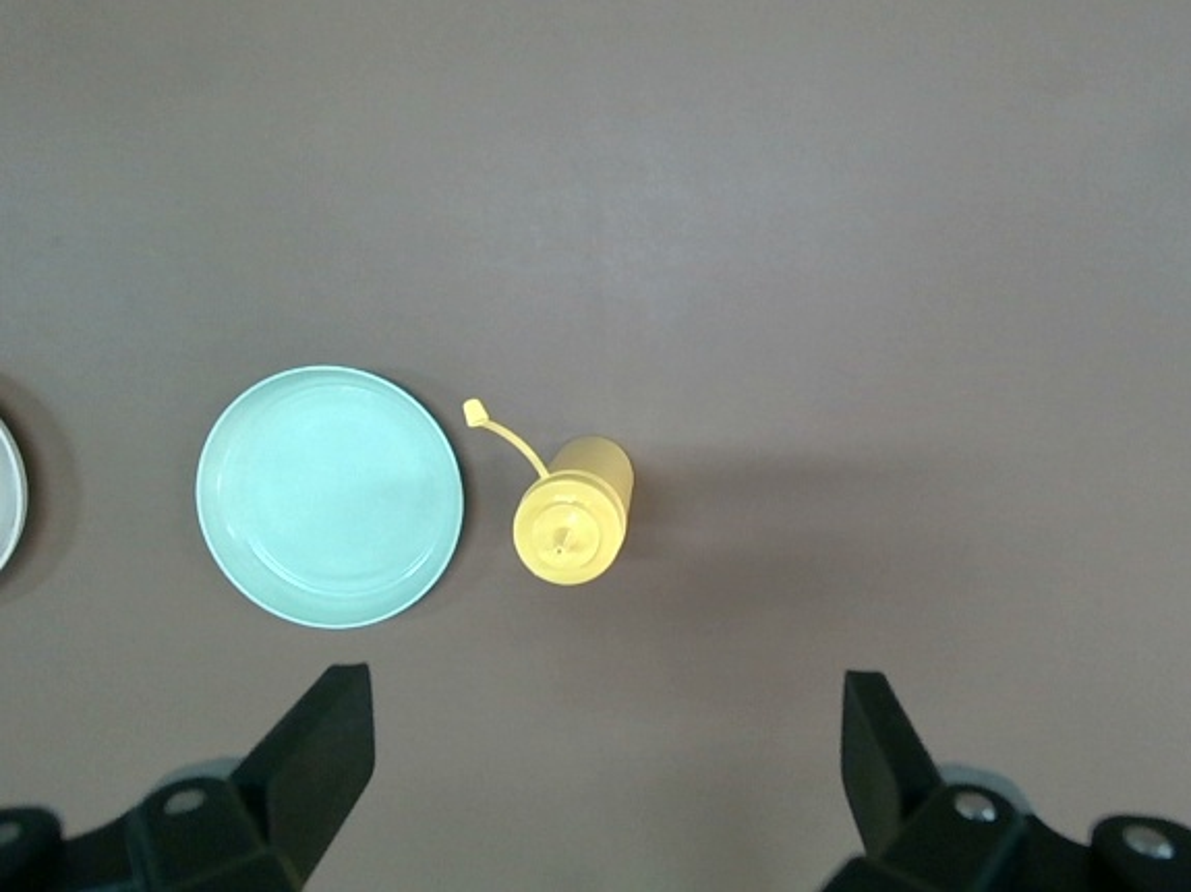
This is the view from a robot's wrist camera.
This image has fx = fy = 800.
Imagine wiping the image blank with a sideways stroke beginning at the right border. Does the plate at [328, 477] vanish ahead of the centre point? No
Would a gripper nudging the plate at [328, 477] straight to the image's closest side edge push it left or right? Left
